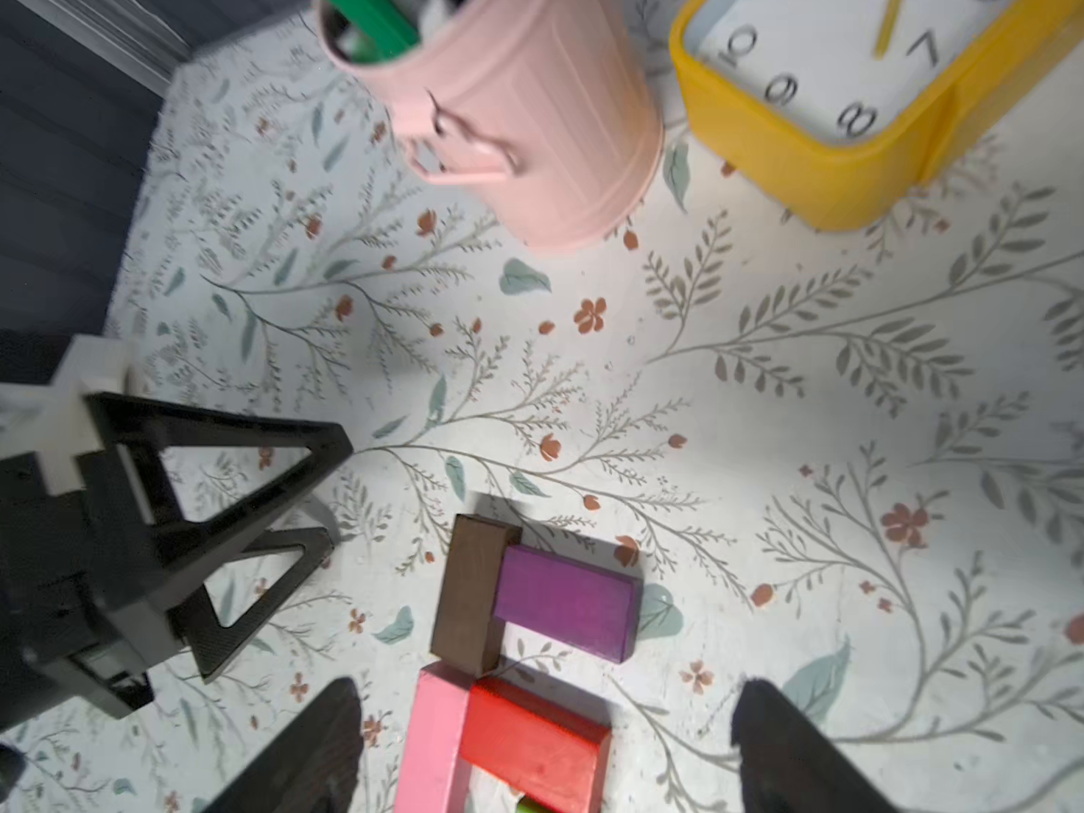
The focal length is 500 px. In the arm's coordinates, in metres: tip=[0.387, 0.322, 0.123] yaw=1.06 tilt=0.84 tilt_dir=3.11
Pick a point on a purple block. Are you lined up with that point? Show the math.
Purple block: at (565, 610)
Spot straight below the gripper: (686, 635)
Offset right in the picture ≈ -0.046 m
Offset up in the picture ≈ 0.008 m
Picture right, in the arm's axes = (cos(yaw), sin(yaw)) = (cos(1.06), sin(1.06)) = (0.489, 0.872)
Picture up, in the arm's axes = (-sin(yaw), cos(yaw)) = (-0.872, 0.489)
Move = offset right × picture right + offset up × picture up = -0.046 × (0.489, 0.872) + 0.008 × (-0.872, 0.489) = (-0.029, -0.036) m
Goal = tip + move = (0.387, 0.322) + (-0.029, -0.036) = (0.358, 0.286) m
Length of the move = √((-0.029)² + (-0.036)²) = 0.046 m
Lined up (within 0.02 m)? 0.046 ≥ 0.02, so no
